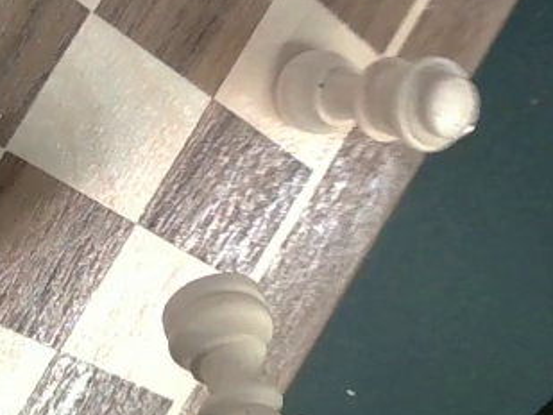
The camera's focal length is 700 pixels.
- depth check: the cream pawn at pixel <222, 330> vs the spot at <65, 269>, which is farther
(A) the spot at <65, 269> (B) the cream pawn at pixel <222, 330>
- A
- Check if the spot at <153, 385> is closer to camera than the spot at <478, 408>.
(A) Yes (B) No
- A
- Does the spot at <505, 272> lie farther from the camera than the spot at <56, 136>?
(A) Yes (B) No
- A
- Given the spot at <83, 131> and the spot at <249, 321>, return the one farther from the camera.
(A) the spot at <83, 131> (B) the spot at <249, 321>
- A
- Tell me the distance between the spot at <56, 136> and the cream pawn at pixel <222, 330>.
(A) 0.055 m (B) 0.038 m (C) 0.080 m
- A
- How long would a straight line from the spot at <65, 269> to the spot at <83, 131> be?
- 0.028 m
